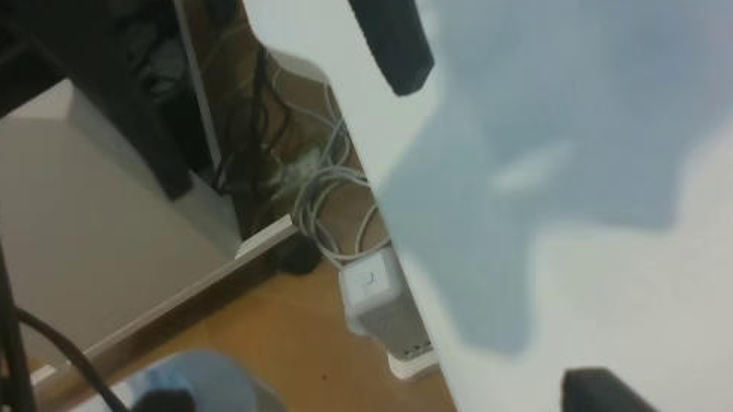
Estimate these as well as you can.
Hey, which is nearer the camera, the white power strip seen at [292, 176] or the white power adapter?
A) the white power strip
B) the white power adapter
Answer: B)
